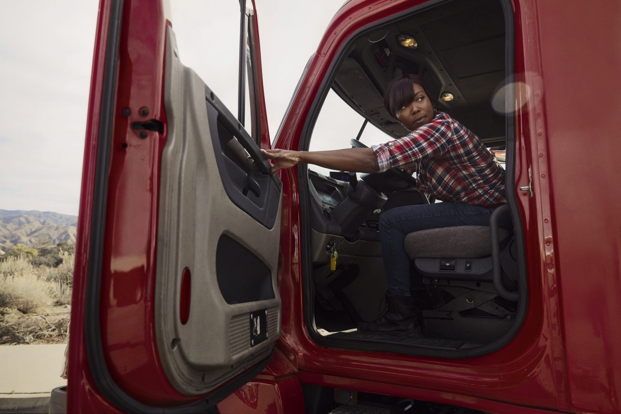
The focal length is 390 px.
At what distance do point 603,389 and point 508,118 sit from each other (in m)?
0.86

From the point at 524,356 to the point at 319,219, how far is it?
3.67ft

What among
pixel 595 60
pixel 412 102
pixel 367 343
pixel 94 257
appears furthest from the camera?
pixel 412 102

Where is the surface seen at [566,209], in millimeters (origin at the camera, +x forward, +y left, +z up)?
(1174, -768, -8)

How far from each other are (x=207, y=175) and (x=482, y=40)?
5.85ft

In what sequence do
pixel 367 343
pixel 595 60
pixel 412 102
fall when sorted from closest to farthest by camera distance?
pixel 595 60 → pixel 367 343 → pixel 412 102

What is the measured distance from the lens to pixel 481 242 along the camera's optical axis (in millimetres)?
1646

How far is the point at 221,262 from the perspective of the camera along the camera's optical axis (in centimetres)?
122

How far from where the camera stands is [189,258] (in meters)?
1.05

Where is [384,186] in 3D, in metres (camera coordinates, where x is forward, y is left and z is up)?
(2.22, -0.42, 0.12)

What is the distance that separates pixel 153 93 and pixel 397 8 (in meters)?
1.12

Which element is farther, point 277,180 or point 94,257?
point 277,180

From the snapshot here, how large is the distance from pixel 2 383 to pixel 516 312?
4520 mm

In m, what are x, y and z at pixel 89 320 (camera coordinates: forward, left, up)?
(0.95, 0.54, -0.28)

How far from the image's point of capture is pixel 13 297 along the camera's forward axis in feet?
19.5

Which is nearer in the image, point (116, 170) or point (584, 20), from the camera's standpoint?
point (116, 170)

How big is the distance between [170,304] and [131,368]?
19 centimetres

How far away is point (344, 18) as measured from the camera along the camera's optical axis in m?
1.78

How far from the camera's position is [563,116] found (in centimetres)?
122

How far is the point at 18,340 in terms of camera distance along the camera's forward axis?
511 centimetres

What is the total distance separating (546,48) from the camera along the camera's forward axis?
50.7 inches

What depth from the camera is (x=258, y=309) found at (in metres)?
1.41
